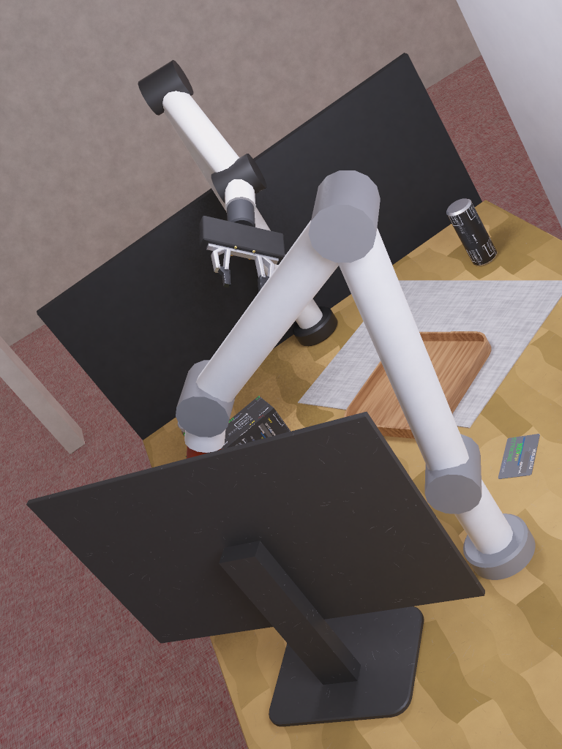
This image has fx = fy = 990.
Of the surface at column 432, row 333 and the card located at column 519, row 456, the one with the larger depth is the surface at column 432, row 333.
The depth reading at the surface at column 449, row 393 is 1.71 m.
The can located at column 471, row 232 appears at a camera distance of 1.93 m.
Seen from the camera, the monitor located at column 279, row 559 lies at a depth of 1.24 m.
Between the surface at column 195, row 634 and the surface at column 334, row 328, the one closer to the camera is the surface at column 195, row 634.
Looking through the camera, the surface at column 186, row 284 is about 2.13 m away.
